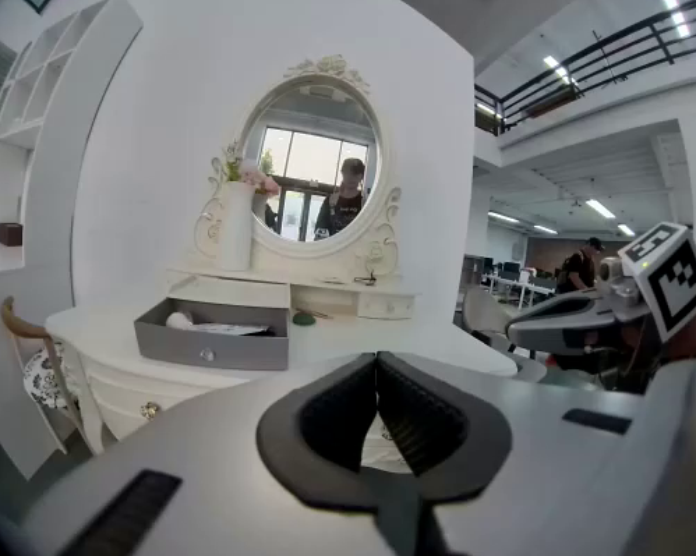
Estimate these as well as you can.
box (x, y):
(212, 335)
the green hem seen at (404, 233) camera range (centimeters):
can't see any green hem
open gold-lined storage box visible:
0
